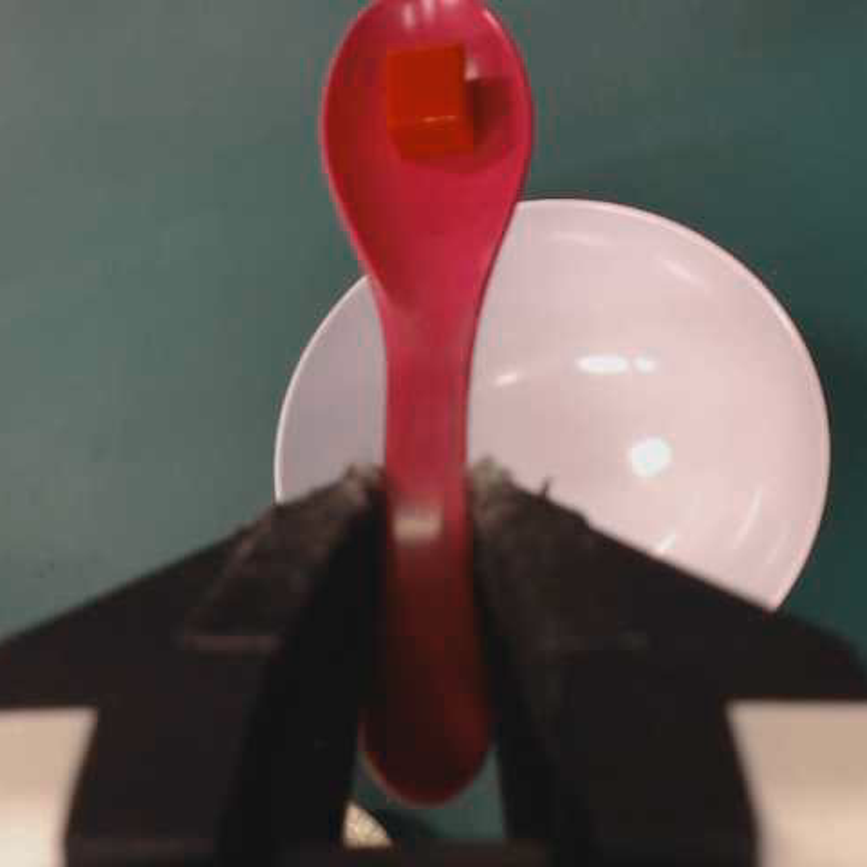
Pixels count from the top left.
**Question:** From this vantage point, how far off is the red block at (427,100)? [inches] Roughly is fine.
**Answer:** The camera is 7 in from the red block at (427,100).

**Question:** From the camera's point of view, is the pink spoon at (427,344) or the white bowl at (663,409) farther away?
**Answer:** Probably the white bowl.

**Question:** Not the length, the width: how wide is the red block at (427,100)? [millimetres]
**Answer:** Looks like 12 mm.

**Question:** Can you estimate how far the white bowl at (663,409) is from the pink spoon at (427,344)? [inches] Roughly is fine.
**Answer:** Just about 8 in.

